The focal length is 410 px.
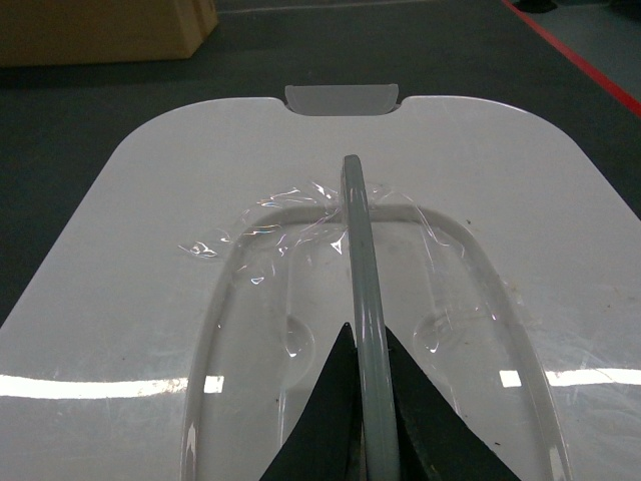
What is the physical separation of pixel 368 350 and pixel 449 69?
2.713 feet

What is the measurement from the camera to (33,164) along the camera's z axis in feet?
1.89

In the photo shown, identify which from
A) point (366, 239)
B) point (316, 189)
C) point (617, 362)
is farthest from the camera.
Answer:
point (316, 189)

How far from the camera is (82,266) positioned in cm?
14.3

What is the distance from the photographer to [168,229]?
0.512ft

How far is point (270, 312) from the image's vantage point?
131 mm

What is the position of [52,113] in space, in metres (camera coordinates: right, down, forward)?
(-0.481, -0.238, 0.701)

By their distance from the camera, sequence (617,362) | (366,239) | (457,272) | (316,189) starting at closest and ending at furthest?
(366,239) → (617,362) → (457,272) → (316,189)

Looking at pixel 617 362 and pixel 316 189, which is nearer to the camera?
pixel 617 362

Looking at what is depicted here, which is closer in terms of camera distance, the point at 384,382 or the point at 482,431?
the point at 384,382

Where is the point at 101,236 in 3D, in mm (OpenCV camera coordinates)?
(-87, -5, 154)

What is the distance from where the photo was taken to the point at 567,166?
0.18 meters

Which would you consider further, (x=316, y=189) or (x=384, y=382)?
(x=316, y=189)

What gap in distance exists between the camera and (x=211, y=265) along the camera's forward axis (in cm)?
14.4

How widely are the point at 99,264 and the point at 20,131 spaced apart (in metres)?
0.69

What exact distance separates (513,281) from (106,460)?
5.08 inches

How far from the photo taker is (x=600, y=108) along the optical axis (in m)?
0.63

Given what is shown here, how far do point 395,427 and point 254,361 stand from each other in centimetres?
6.1

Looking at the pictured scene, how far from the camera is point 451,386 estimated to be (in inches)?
4.44

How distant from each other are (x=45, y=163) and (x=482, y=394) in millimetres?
668

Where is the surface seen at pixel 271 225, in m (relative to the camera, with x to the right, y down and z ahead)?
(-0.022, -0.009, 0.158)

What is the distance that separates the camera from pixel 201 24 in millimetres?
929
